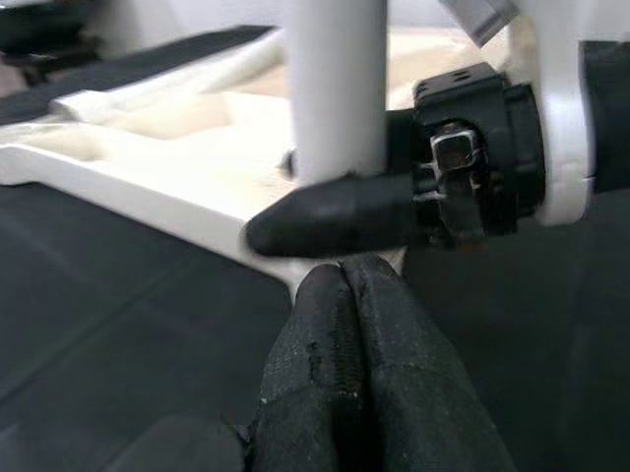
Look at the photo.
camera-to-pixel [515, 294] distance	22.3cm
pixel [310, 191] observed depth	13.9cm
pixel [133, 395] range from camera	19.4cm
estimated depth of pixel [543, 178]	11.7cm
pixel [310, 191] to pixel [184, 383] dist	12.3cm
